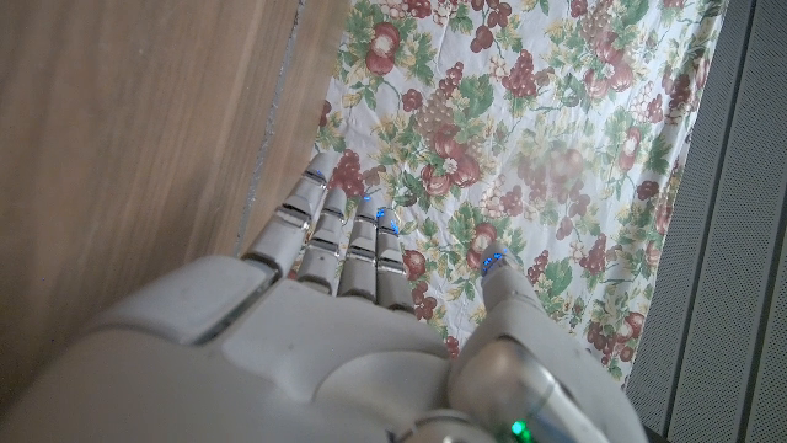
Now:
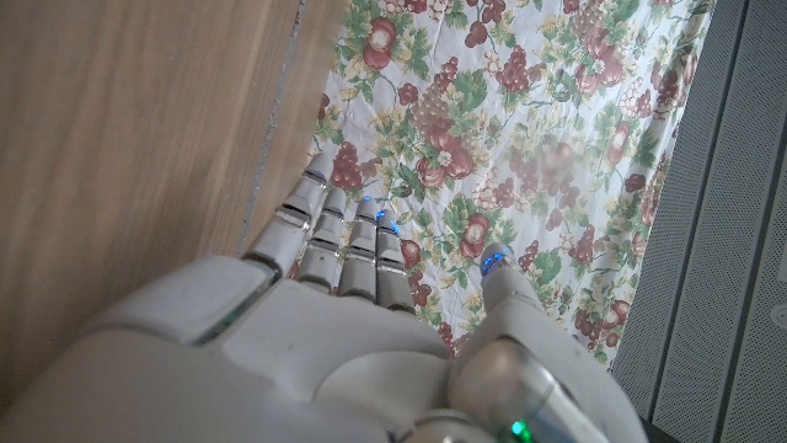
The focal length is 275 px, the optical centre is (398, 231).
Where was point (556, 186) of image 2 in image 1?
[566, 194]
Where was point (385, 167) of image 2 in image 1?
[389, 176]
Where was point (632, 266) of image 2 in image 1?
[646, 276]
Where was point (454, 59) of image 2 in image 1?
[459, 64]
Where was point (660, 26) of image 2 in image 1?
[671, 29]
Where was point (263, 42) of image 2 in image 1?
[258, 42]
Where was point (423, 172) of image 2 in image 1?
[428, 180]
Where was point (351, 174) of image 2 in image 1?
[353, 182]
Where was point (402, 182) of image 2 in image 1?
[406, 191]
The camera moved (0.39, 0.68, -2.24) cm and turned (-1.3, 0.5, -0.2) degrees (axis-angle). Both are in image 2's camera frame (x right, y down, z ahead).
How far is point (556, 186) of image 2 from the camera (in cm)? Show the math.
Same point in image 1: (566, 194)
Lens distortion: small
Corrected for the turn = (566, 194) rotated by (1.3, -0.5, 0.2) degrees = (563, 188)
Parallax in x = 563 − 556 = 7 px, too small to triangulate
Depth ≈ 64.8 cm
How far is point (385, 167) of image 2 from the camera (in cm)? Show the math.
Same point in image 1: (389, 176)
Lens distortion: small
Corrected for the turn = (389, 176) rotated by (1.3, -0.5, 0.2) degrees = (387, 169)
Parallax in x = 387 − 385 = 2 px, too small to triangulate
Depth ≈ 57.2 cm
